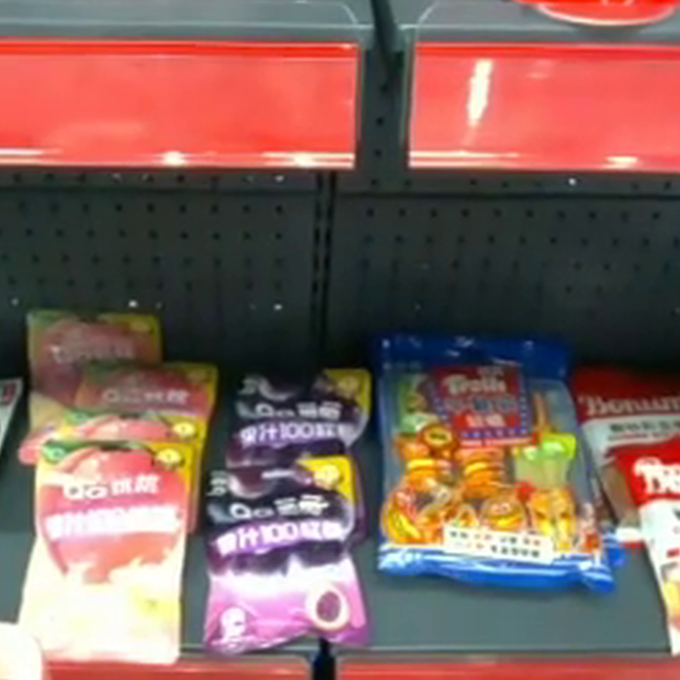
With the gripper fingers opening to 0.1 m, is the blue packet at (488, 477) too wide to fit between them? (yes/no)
Yes
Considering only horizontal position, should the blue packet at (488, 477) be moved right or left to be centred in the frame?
Left
